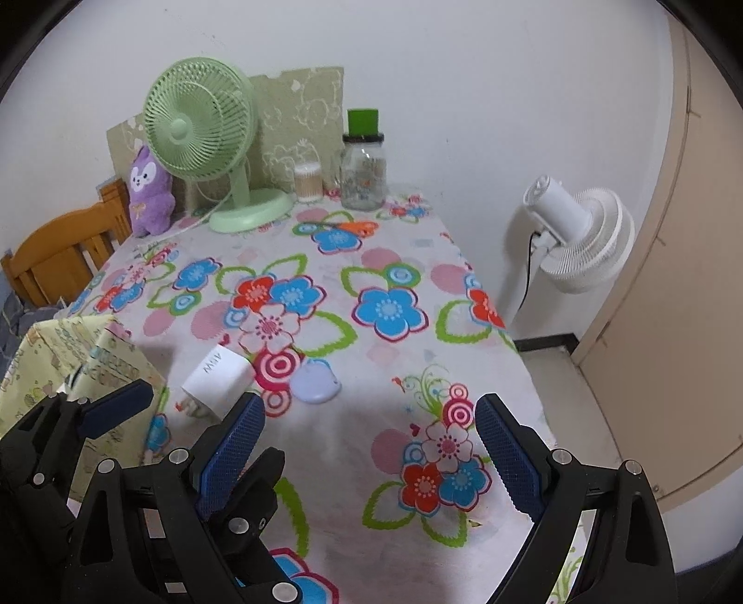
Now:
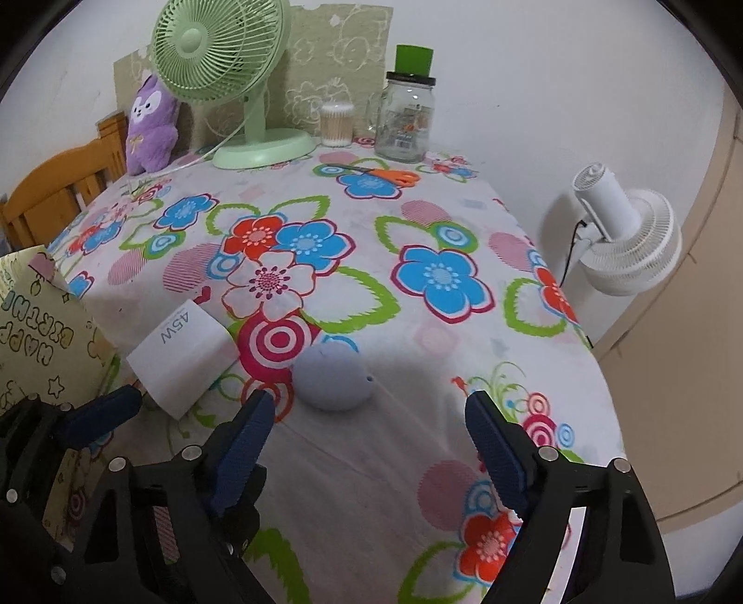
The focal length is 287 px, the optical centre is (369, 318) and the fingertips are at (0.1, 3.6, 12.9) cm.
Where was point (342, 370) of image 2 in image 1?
[321, 380]
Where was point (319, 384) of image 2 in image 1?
[307, 389]
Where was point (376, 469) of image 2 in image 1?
[344, 438]
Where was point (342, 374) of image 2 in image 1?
[321, 382]
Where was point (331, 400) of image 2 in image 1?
[314, 397]
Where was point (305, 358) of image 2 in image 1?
[297, 374]
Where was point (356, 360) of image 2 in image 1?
[329, 372]
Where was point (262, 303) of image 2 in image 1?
[266, 342]
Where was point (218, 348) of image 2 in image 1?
[243, 373]
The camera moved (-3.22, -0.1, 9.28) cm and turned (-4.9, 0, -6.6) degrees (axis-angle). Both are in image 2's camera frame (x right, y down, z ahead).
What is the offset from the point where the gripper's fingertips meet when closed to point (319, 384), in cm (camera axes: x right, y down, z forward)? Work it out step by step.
In image 1: (307, 389)
Lens distortion: small
Corrected for the turn = (307, 389) rotated by (4.9, 0, 6.6) degrees = (302, 356)
Parallax in y = 356 - 384 = -28 px
Pixels from centre = 356 - 318 = 38 px
Depth = (focal length × move down - pixels from centre × move ahead) / parallax = (287 × (-0.1) - 38 × 9.28) / (-28) = (-28.7 - 352.64) / (-28) = -381.34 / (-28) = 13.6 cm
Right of the camera ≈ -2.4 cm
Down from the camera ≈ 3.3 cm
From the fingertips = (right, down, depth) - fingertips = (-2.4, 3.3, 13.6) - (0.1, 3.6, 12.9) = (-2.5, -0.3, 0.7) cm
Between the fingers? maybe
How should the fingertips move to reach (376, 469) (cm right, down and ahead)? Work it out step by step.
In image 1: (344, 438)
Lens distortion: too large to triangulate
Estimated depth ≈ 12.4 cm
Right of the camera ≈ 0.3 cm
Down from the camera ≈ 7.3 cm
From the fingertips = (right, down, depth) - fingertips = (0.3, 7.3, 12.4) - (0.1, 3.6, 12.9) = (0.2, 3.7, -0.5) cm
Between the fingers? no
